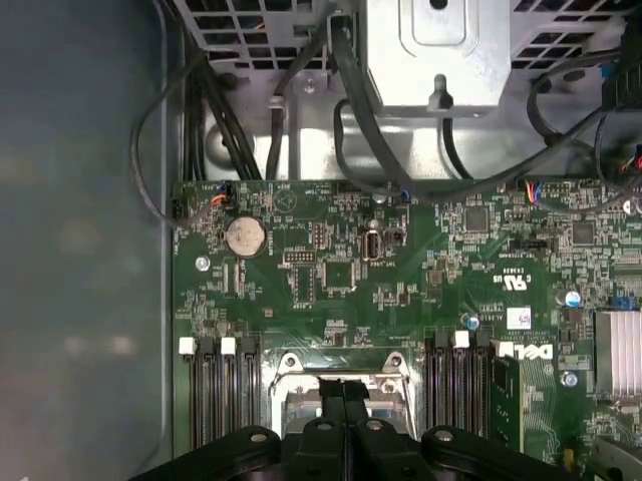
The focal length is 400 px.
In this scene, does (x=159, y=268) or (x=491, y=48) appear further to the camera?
(x=159, y=268)

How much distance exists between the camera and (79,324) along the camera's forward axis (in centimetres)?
13.5

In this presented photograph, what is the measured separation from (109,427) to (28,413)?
0.049 m

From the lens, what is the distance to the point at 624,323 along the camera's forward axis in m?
0.202

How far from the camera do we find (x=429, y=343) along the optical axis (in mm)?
211

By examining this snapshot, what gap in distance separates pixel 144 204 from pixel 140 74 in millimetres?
60

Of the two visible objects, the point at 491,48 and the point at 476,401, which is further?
the point at 476,401

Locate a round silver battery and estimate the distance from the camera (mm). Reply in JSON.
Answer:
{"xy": [243, 235], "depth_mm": 207}

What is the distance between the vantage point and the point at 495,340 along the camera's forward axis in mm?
202

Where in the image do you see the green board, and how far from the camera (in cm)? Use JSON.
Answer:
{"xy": [400, 271], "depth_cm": 21.3}

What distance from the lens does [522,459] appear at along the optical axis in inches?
3.73

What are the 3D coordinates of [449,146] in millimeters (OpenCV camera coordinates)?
(72, -55, 218)

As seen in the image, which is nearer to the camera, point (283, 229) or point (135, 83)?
point (135, 83)

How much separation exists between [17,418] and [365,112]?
0.142m

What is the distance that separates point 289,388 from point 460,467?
11.6cm

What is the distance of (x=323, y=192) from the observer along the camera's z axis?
0.214m

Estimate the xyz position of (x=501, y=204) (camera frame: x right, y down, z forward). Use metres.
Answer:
(0.098, -0.022, 0.214)

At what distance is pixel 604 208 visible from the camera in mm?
214

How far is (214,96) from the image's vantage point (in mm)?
219
